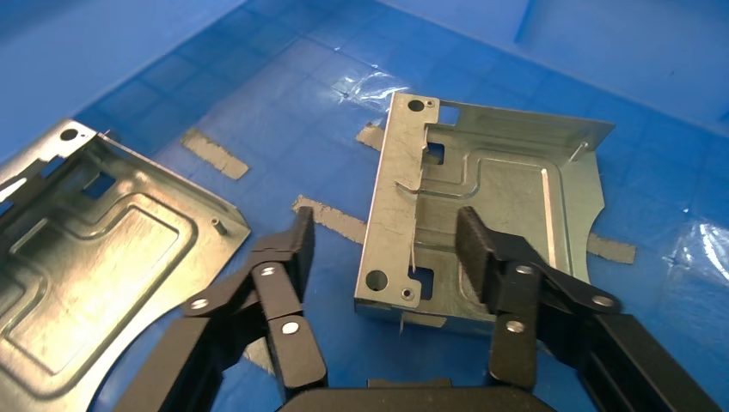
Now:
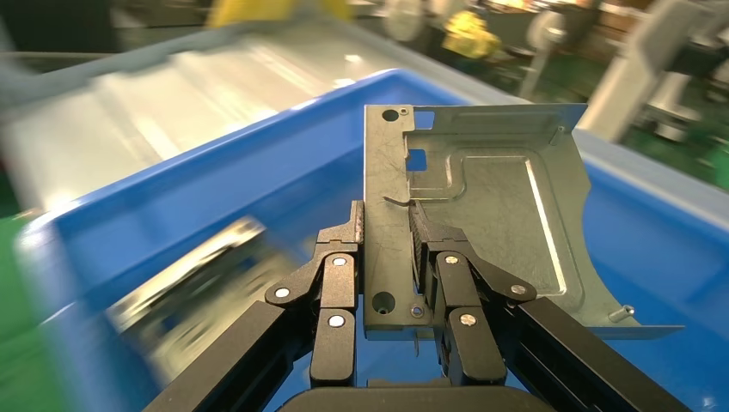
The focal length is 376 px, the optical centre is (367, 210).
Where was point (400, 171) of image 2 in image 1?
moved
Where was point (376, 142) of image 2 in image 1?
moved
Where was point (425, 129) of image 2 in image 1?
moved
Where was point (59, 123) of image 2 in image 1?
out of view
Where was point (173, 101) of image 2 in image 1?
out of view
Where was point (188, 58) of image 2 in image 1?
out of view
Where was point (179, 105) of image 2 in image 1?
out of view
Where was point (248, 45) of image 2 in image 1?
out of view
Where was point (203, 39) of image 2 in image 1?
out of view
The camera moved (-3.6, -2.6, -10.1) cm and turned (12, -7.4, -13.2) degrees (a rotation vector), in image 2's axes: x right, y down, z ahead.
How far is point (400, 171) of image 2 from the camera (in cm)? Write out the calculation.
Match in image 1: it moved, so can't triangulate
Depth by eye ≈ 17.1 cm
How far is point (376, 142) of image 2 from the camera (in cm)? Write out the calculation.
Match in image 1: it moved, so can't triangulate
Depth by eye ≈ 18.0 cm
